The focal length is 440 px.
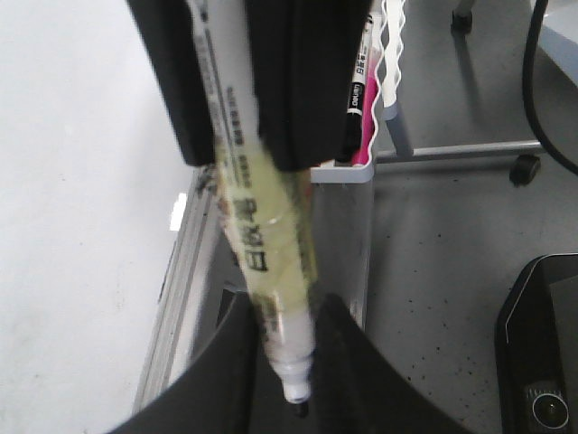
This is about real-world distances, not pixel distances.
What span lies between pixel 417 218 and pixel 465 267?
158mm

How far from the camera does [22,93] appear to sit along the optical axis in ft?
0.684

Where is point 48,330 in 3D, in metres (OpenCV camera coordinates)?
(-0.098, 0.054, 0.183)

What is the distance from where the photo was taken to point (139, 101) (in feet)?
0.756

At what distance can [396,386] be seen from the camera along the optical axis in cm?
7.3

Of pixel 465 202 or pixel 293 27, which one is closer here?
pixel 293 27

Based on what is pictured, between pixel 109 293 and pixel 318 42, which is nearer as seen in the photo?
pixel 318 42

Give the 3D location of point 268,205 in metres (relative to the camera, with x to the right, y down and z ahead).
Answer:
(-0.005, 0.001, 0.097)

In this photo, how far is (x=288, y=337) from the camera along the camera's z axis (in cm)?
11.0

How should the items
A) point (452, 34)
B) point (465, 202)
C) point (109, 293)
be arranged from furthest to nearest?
point (452, 34) → point (465, 202) → point (109, 293)

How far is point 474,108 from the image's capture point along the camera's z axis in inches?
46.47

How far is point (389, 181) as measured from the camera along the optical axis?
1.144 m

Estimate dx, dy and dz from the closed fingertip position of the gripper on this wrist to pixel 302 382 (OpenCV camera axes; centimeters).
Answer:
(0.4, 1.5, 0.1)

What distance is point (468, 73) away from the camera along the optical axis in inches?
48.54

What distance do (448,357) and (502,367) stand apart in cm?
10.2

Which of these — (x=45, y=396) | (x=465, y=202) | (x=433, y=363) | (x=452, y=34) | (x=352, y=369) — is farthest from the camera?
(x=452, y=34)

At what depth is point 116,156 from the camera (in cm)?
21.7

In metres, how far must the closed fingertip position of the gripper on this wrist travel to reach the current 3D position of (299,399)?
0.022

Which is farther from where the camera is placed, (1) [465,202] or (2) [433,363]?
(1) [465,202]

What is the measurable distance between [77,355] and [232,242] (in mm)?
119

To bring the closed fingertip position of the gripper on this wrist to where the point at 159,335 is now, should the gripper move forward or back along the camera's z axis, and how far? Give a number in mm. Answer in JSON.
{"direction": "forward", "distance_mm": 82}

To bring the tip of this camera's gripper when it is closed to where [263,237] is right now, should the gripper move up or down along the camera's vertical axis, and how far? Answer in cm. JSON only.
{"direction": "up", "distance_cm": 2.4}

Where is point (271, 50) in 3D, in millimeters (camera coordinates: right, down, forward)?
(-3, -27, 80)

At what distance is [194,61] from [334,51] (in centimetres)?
2.8

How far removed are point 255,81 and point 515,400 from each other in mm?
898

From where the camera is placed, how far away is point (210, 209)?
22.2 centimetres

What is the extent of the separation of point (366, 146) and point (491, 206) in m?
0.751
